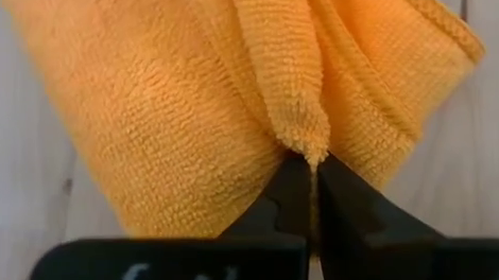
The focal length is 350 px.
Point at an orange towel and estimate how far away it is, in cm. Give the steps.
Location: (236, 41)
Opposite edges: (42, 77), (462, 77)
Size in the image = 462 - 42 = 420 px
True size ~ 14.0 cm
Distance = focal length * true size / size in the image = 350 * 14.0 / 420 = 11.7 cm
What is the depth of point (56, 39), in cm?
11.5
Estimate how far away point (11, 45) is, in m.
0.134
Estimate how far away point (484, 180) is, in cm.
11.4
